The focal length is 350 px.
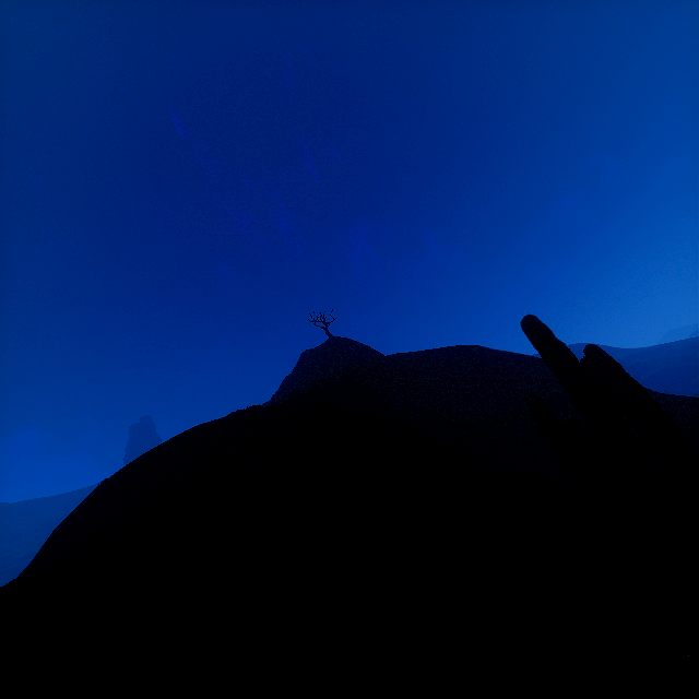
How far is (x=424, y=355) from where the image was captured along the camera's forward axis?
25.6 m

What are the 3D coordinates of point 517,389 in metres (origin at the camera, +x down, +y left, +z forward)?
(2.47, -10.39, 21.66)

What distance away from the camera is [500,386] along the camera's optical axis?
2223 centimetres

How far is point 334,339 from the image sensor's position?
3444cm

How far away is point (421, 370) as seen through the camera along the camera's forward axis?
22688mm

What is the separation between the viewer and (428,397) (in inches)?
790

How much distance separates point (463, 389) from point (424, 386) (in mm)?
3287

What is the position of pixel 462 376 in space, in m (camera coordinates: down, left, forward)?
(1.80, -7.62, 23.56)

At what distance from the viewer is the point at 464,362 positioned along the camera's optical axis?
24500 millimetres

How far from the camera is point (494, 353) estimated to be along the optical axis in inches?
979

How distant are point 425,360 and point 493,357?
184 inches

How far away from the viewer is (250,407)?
1151 centimetres

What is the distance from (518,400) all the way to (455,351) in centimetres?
608

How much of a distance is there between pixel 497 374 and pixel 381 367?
7872 mm

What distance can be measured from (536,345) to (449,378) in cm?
1821

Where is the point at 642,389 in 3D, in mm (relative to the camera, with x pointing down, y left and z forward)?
(590, -4343, 5176)

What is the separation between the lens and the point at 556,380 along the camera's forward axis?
21.5m
